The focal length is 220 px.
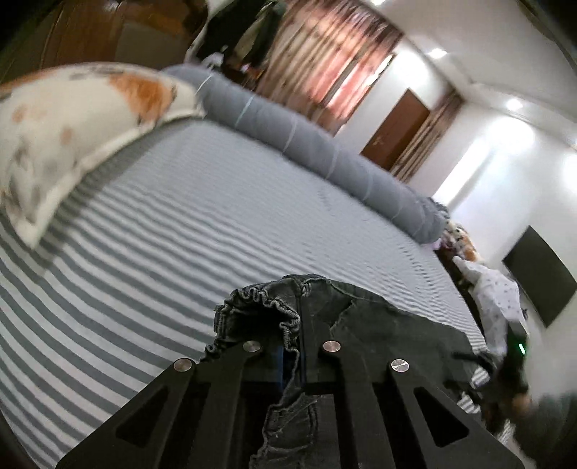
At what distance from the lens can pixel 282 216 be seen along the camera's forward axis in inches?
16.15

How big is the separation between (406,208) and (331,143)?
491mm

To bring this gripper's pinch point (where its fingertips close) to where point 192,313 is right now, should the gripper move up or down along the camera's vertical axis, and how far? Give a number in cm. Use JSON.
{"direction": "down", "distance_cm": 2.9}

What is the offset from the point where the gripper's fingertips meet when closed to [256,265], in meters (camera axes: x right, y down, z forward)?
(-0.041, -0.007, 0.147)

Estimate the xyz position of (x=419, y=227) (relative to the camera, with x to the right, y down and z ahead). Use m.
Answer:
(0.692, -0.086, 1.035)

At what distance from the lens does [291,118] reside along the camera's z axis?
756 millimetres

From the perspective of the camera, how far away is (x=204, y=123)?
0.594 m

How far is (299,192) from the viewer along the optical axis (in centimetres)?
56.7

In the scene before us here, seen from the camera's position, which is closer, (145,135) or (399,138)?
(145,135)

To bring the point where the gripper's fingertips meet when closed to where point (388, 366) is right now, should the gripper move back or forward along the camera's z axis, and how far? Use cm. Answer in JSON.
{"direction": "back", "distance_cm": 6.7}

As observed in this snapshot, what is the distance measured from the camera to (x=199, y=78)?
59.4 cm

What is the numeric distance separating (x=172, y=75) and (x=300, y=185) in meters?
0.638

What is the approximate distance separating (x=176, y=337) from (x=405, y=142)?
427.8 cm

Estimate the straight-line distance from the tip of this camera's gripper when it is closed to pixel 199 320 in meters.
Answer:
0.103

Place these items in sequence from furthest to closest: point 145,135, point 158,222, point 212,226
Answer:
1. point 145,135
2. point 212,226
3. point 158,222

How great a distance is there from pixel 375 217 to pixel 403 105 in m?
3.378

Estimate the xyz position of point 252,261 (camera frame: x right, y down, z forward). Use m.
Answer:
(-0.047, 0.022, 0.280)

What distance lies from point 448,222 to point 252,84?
2943mm

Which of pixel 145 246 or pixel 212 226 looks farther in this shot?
pixel 212 226

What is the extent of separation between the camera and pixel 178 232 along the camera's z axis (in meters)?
0.240

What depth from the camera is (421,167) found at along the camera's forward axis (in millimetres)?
3360

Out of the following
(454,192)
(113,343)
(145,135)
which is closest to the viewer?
(113,343)

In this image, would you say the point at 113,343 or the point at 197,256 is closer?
the point at 113,343

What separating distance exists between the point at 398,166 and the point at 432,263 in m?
3.060

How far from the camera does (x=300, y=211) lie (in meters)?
0.474

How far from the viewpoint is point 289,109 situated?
2890mm

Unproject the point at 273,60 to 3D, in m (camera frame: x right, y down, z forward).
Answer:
(-0.237, -2.668, 2.409)
